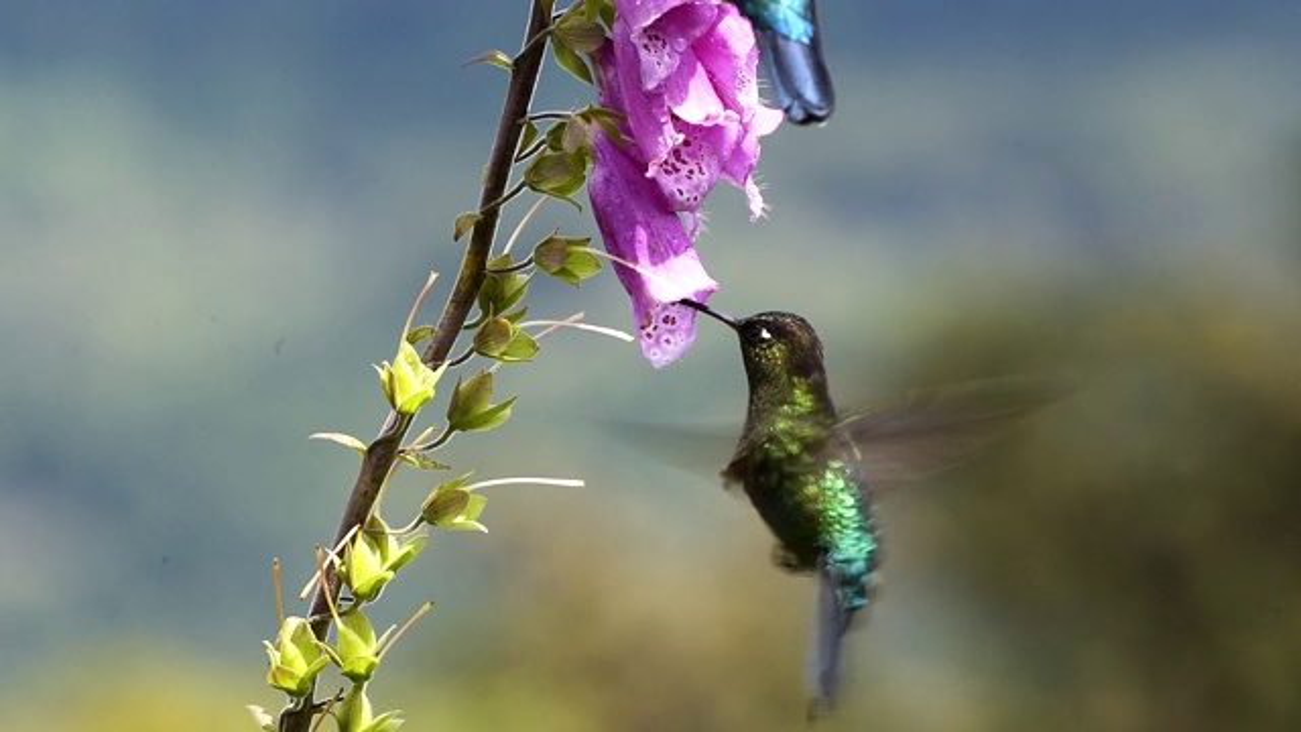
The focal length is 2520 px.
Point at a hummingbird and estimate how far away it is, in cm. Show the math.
Location: (842, 466)
Opposite edges: (810, 718), (814, 332)
Apparent span = √((814 - 810)² + (718 - 332)²) = 386 px
Physical span ≈ 9.0 cm
Distance = focal length × physical span / apparent span = 2520 × 9.0 / 386 = 58.8 cm
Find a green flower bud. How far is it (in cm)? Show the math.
Location: (295, 657)
Opposite edges: (291, 696), (297, 619)
Apparent span = √((297 - 291)² + (696 - 619)²) = 77 px
Physical span ≈ 1.5 cm
Distance = focal length × physical span / apparent span = 2520 × 1.5 / 77 = 49.1 cm
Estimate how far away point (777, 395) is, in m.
0.582
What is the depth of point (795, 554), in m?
0.600
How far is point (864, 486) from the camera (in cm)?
59.9
